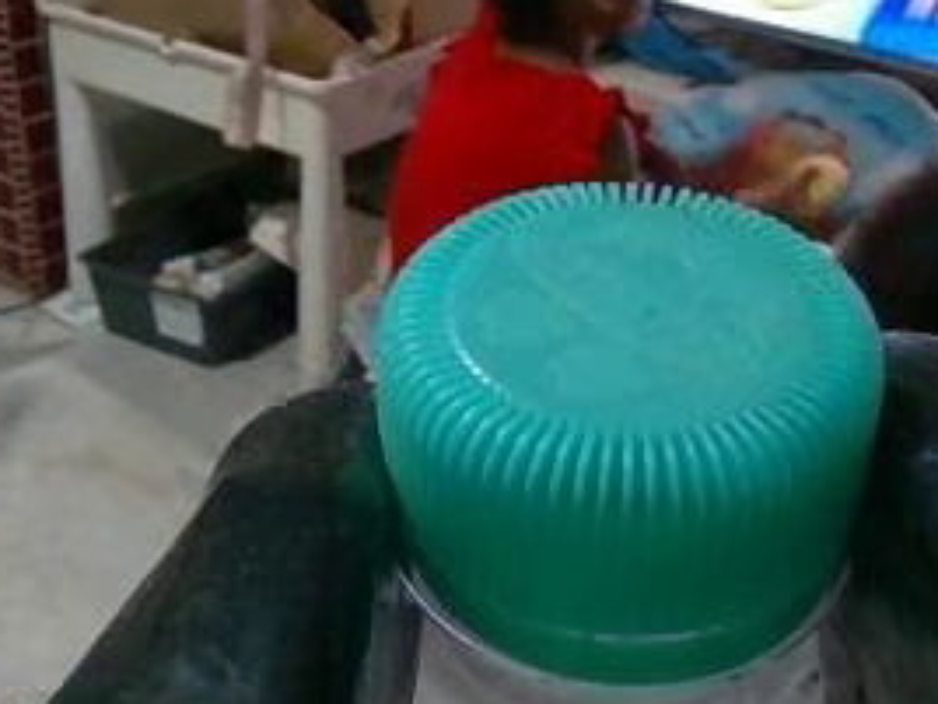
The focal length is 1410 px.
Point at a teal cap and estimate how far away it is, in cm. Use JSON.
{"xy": [628, 425], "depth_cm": 7.3}
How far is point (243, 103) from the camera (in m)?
1.449
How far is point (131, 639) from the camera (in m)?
0.068
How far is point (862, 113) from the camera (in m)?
1.441
